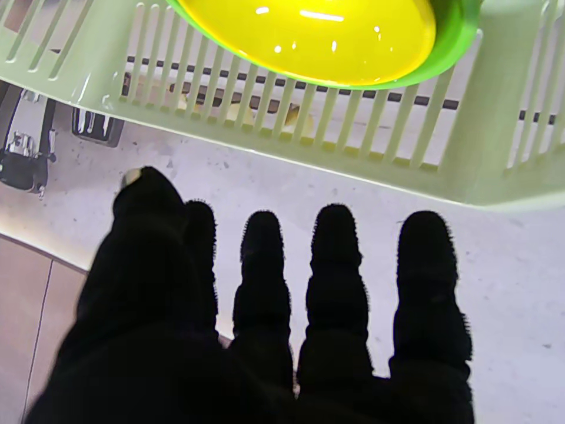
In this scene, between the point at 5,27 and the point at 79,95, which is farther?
the point at 79,95

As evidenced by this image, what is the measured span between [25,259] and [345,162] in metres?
0.569

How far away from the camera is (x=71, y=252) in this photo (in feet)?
1.646

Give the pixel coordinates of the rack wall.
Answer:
(332, 135)

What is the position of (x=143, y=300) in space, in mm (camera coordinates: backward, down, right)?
(-63, 18, -28)

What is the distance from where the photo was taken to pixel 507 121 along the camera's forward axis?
206 millimetres

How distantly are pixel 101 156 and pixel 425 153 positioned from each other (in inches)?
17.67

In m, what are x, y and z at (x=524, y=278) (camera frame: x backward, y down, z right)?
(-0.291, 0.060, 0.219)

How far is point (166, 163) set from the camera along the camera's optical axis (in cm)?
44.5

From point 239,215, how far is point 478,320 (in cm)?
28.2

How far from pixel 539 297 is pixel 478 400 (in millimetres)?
120

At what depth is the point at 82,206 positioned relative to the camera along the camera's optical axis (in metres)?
0.495

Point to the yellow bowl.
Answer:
[308, 35]

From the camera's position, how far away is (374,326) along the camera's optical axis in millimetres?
356

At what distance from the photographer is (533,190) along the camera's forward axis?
15.0 cm

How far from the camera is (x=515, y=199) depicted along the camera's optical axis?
6.56 inches

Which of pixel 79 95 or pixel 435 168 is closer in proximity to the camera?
pixel 435 168

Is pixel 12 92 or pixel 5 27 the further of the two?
pixel 12 92

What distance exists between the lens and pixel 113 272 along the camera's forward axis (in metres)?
0.066
